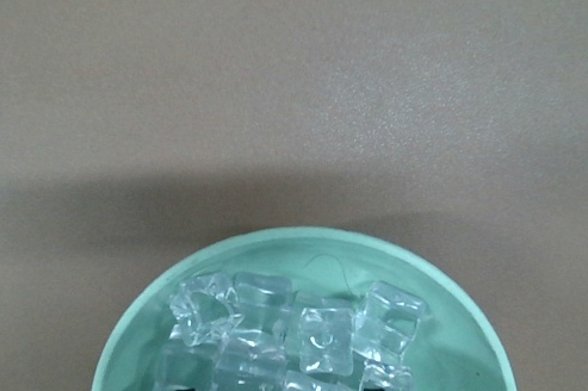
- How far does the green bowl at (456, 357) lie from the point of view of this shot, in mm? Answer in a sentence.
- The green bowl at (456, 357) is at a depth of 165 millimetres.
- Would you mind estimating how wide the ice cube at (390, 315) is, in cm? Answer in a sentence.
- Side to side, the width of the ice cube at (390, 315) is about 2.2 centimetres.
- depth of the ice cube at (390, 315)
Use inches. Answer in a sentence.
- The depth of the ice cube at (390, 315) is 6.8 inches.
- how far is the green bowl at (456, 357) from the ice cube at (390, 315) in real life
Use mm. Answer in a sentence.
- A straight line from the ice cube at (390, 315) to the green bowl at (456, 357) would be 27 millimetres long.
